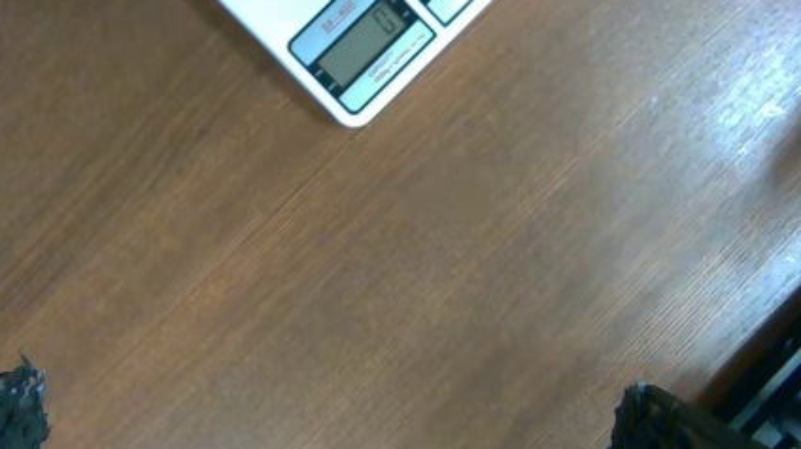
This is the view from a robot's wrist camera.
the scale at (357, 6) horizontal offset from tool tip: 0.011 m right
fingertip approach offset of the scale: 0.286 m
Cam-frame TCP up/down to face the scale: up
